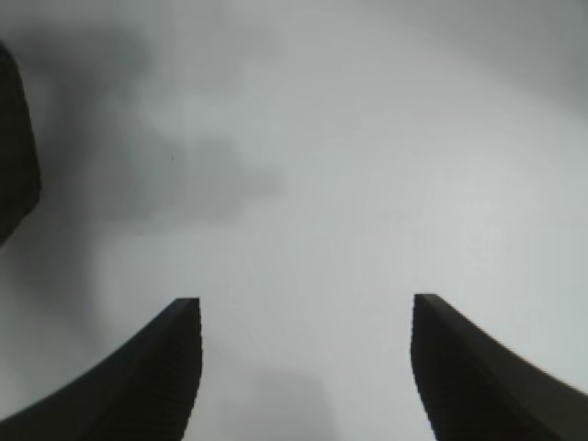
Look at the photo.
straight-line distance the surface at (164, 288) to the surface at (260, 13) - 0.215 m
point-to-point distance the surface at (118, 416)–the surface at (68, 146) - 0.320 m
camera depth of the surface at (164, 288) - 0.351 m
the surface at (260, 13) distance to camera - 0.346 m
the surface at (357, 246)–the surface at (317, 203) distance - 0.044 m
